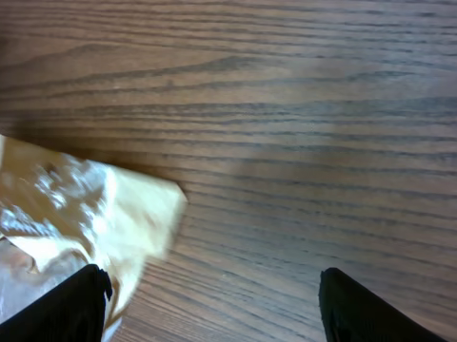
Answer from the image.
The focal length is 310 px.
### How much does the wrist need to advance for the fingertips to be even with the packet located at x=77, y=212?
9.8 centimetres

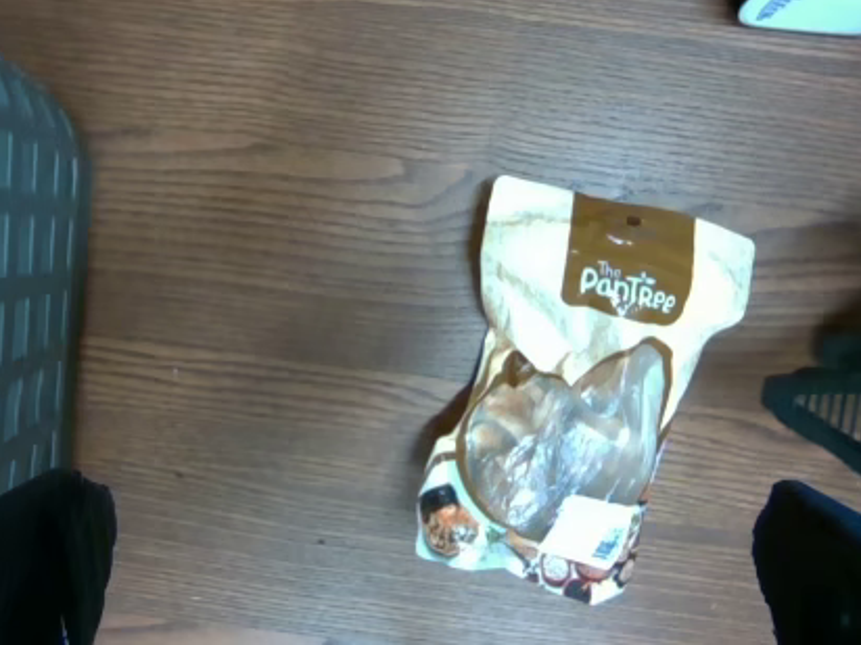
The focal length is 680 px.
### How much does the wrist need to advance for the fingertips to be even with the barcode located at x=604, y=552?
19.6 centimetres

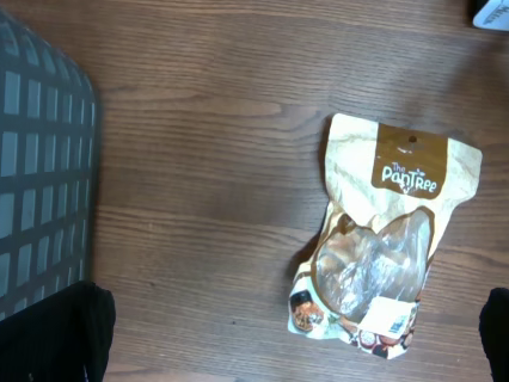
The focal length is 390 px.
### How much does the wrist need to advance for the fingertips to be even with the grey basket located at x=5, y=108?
14.5 centimetres

